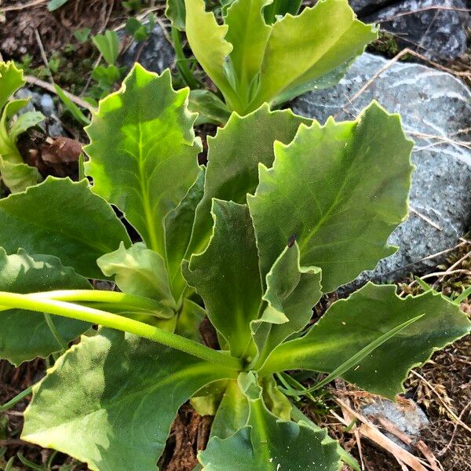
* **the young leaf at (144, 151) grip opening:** 3.8cm
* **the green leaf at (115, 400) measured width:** 4.4cm
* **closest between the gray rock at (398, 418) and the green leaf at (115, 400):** the green leaf
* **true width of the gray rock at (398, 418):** 1.7cm
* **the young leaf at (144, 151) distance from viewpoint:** 29.8cm
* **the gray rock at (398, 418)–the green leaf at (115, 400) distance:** 12.0cm
